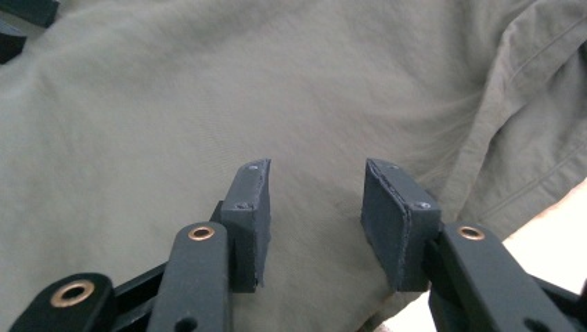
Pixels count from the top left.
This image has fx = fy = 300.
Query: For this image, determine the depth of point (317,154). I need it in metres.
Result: around 0.140 m
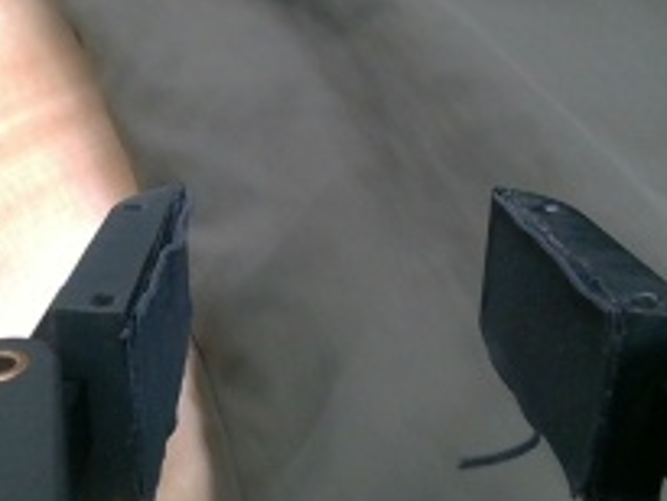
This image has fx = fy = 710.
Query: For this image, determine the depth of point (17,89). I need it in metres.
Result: around 0.155 m
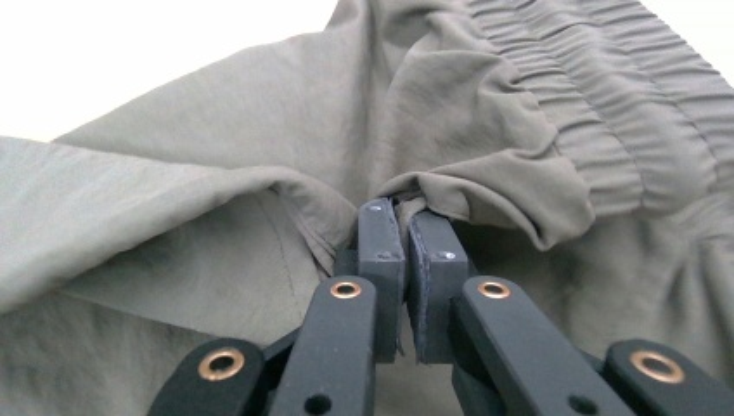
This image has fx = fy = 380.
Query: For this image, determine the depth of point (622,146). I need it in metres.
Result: around 0.112 m
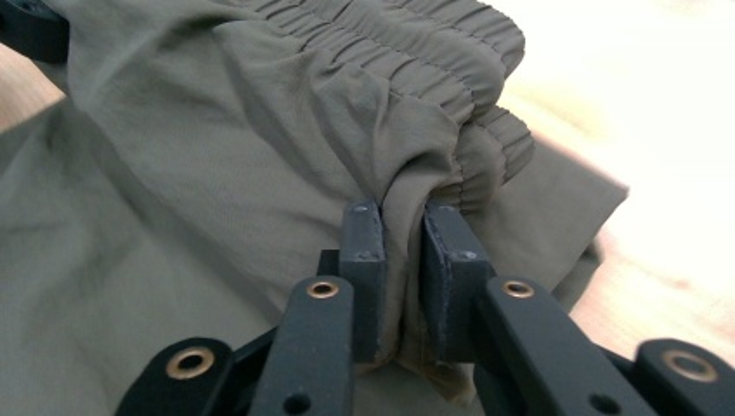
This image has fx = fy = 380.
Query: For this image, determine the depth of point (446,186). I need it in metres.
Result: around 0.102 m
